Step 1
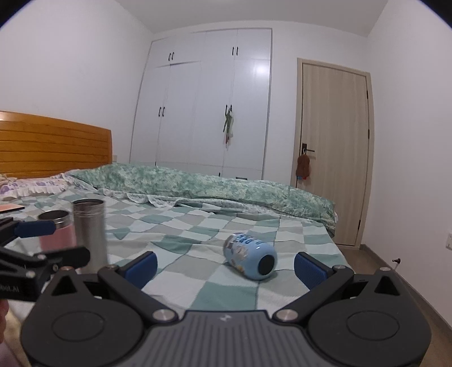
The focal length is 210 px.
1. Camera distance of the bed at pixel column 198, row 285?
0.36 m
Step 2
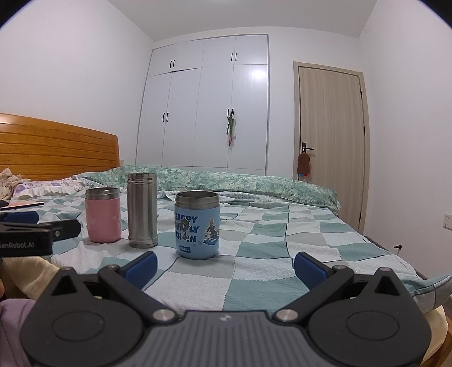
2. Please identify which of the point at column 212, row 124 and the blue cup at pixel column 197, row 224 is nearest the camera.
The blue cup at pixel column 197, row 224
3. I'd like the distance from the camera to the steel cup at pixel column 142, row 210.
0.38 m
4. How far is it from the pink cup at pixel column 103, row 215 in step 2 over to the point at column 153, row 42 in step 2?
3.33 m
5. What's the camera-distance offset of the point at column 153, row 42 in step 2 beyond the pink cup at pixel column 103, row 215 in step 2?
2.00 m
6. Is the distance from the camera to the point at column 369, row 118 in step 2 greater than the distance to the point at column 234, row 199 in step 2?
Yes
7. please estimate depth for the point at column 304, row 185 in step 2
1.16 m
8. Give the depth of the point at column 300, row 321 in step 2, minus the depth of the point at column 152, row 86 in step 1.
-2.27 m
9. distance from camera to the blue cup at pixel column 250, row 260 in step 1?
0.40 m
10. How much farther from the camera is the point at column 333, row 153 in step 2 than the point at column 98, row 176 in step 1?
0.74 m
